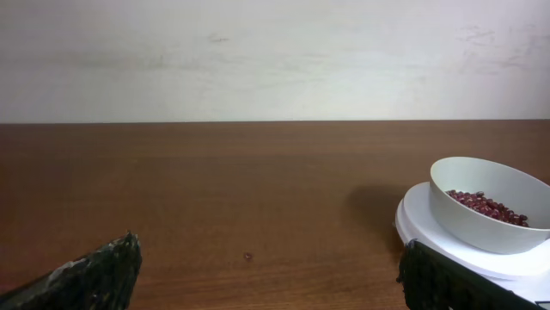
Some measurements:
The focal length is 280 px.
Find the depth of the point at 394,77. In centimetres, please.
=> 61.1
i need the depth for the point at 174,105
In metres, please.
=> 0.595
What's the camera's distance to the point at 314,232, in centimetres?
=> 33.7
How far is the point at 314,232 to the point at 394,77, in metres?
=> 0.437
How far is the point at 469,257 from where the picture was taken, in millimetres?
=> 265
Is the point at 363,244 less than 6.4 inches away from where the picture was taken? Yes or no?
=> No.
